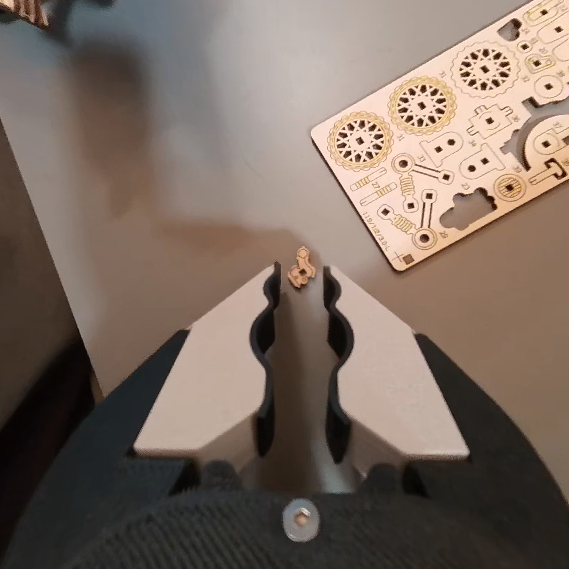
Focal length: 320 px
- the surface at (235, 216) z distance from camera: 178 millimeters
- the surface at (94, 541)-the surface at (409, 375) closer to camera: the surface at (94, 541)
- sensor-to-surface at (122, 326) distance: 177 millimeters
- the surface at (218, 204) camera range: 181 millimeters
- range the surface at (122, 326) to the surface at (218, 204): 83 millimeters
- point-to-point distance the surface at (235, 216)–the surface at (94, 541): 149 millimeters
